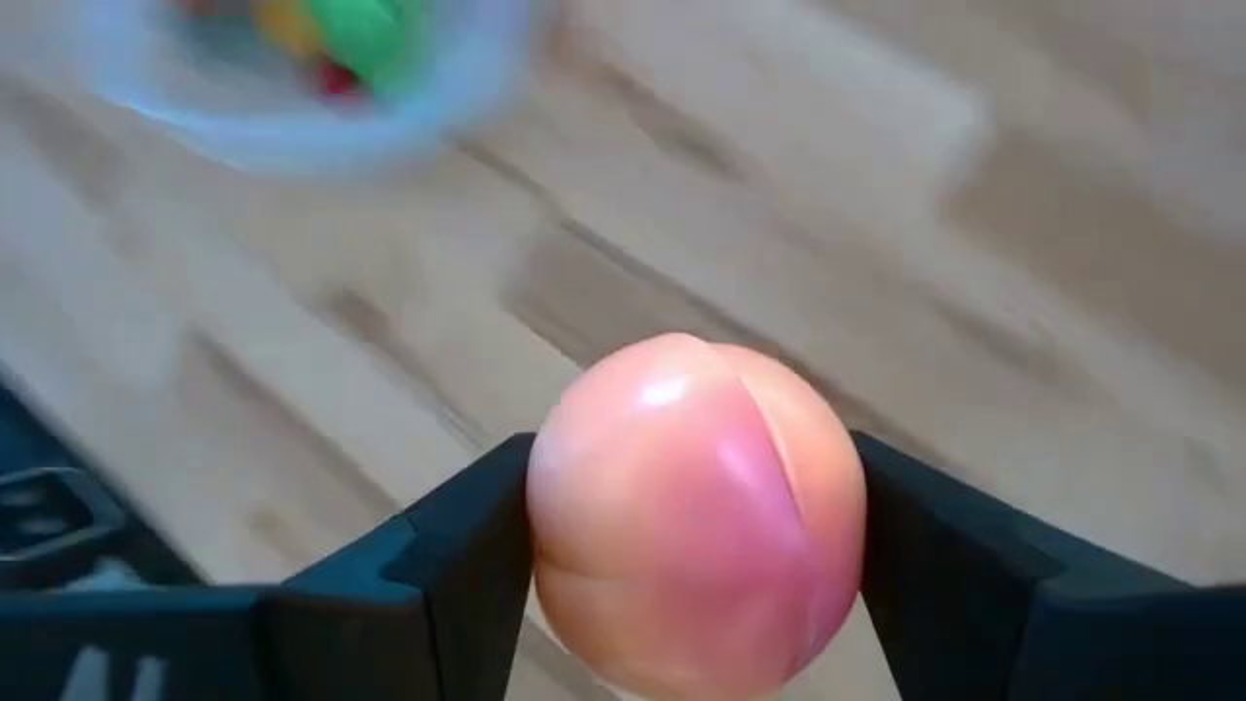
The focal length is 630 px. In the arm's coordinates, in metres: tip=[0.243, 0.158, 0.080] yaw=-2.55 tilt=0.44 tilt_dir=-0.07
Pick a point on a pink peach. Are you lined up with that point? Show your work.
Pink peach: at (696, 511)
Going straight down, the gripper lands at: (695, 461)
Error right in the image: about 0.007 m
Error up in the image: about 0.001 m
Image right, in the arm's axes = (cos(yaw), sin(yaw)) = (cos(-2.55), sin(-2.55)) = (-0.830, -0.558)
Image up, in the arm's axes = (-sin(yaw), cos(yaw)) = (0.558, -0.830)
Move = error right * image right + error up * image up = 0.007 * (-0.830, -0.558) + 0.001 * (0.558, -0.830) = (-0.005, -0.005) m
New position = tip + move = (0.243, 0.158) + (-0.005, -0.005) = (0.238, 0.153) m
Distance to move = sqrt((-0.005)^2 + (-0.005)^2) = 0.007 m
Lined up (within 0.02 m)? 0.007 < 0.02, so yes
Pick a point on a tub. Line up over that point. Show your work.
Tub: at (312, 71)
Going straight down, the gripper lands at: (695, 461)
Error right in the image: about -0.180 m
Error up in the image: about 0.115 m
Image right, in the arm's axes = (cos(yaw), sin(yaw)) = (cos(-2.55), sin(-2.55)) = (-0.830, -0.558)
Image up, in the arm's axes = (-sin(yaw), cos(yaw)) = (0.558, -0.830)
Move = error right * image right + error up * image up = -0.180 * (-0.830, -0.558) + 0.115 * (0.558, -0.830) = (0.214, 0.005) m
New position = tip + move = (0.243, 0.158) + (0.214, 0.005) = (0.457, 0.163) m
Distance to move = sqrt(0.214^2 + 0.005^2) = 0.214 m
Lined up to begin with (within 0.02 m)? 0.214 >= 0.02, so no
